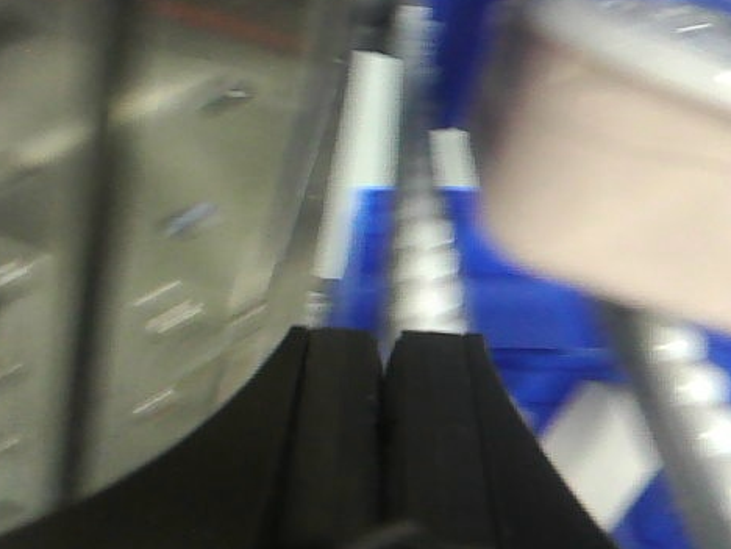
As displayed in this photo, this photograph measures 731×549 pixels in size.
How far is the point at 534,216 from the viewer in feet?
1.253

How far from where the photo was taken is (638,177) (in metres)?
0.356

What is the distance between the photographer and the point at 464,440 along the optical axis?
88mm

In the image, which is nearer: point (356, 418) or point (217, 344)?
point (356, 418)

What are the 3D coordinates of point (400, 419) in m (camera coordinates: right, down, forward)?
(0.004, 0.017, 0.091)

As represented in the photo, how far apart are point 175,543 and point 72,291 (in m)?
0.209

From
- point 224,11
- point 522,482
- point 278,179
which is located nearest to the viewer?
point 522,482

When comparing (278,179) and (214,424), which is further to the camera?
(278,179)

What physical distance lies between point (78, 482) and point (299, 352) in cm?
26.0

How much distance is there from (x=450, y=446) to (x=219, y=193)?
170 mm

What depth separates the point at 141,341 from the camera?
28.1cm

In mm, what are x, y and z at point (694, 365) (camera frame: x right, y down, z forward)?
(170, 47, 406)

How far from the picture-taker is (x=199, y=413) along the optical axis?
31.6 centimetres

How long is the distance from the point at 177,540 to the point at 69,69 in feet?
0.550

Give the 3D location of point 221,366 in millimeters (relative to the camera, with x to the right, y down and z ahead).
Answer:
(-57, 36, 305)

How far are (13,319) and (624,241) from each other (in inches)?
10.87

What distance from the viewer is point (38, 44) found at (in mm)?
196

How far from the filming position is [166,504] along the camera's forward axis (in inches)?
2.78

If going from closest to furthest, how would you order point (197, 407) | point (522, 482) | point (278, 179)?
point (522, 482) → point (278, 179) → point (197, 407)

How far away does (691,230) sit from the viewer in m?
0.378

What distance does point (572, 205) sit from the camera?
0.371 metres

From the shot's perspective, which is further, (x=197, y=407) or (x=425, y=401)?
(x=197, y=407)

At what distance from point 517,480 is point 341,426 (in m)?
0.020
